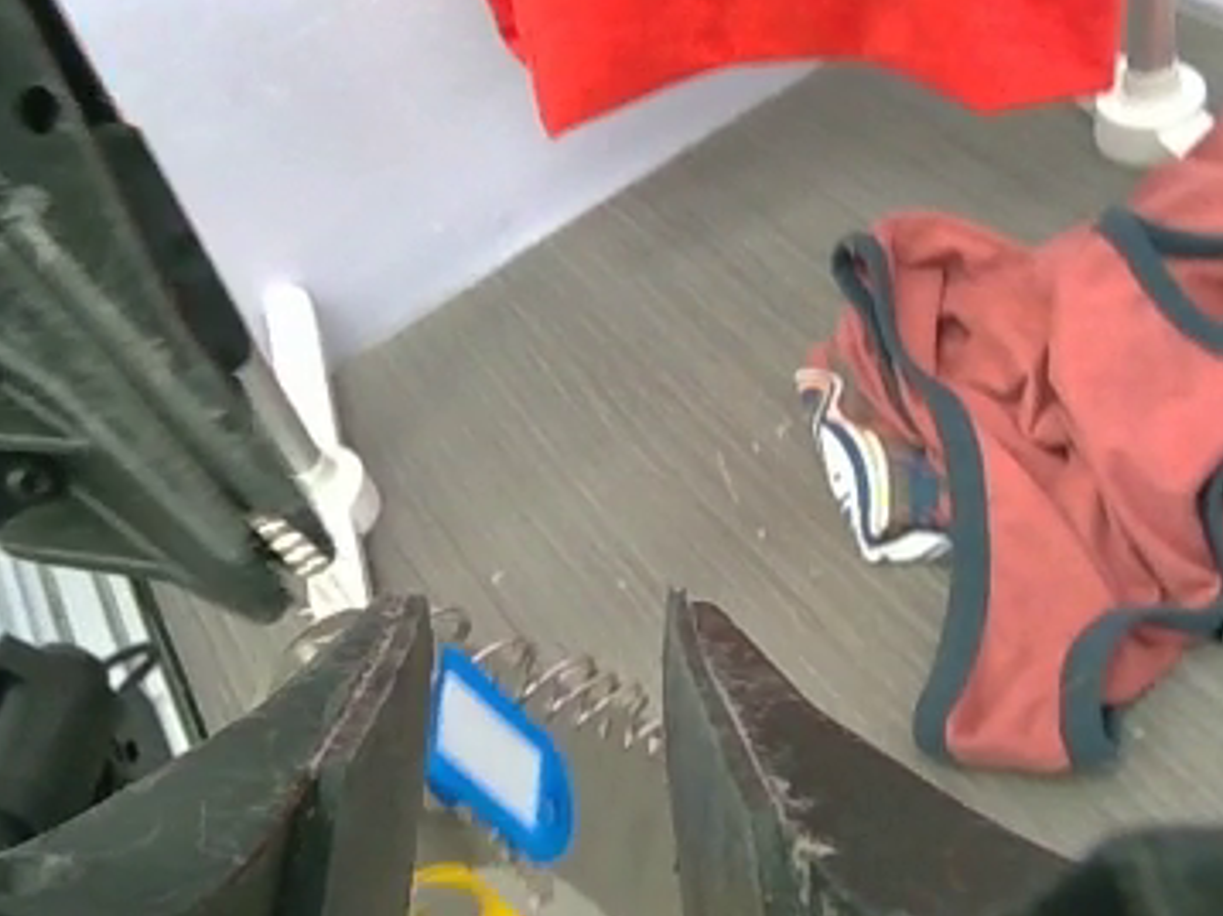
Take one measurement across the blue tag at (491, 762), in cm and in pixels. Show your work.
Real size ≈ 1.7 cm
Endpoints: (449, 804), (532, 722)
Size in the image = √((532 - 449)² + (804 - 722)²) = 117 px
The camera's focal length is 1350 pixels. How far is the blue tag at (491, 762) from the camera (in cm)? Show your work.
Depth = focal length × real size / size in the image = 1350 × 1.7 / 117 = 19.6 cm
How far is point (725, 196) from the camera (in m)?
0.83
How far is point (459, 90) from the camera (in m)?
0.84
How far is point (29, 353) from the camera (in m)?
0.19
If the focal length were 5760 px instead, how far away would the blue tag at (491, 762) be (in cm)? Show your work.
Depth = focal length × real size / size in the image = 5760 × 1.7 / 117 = 83.7 cm
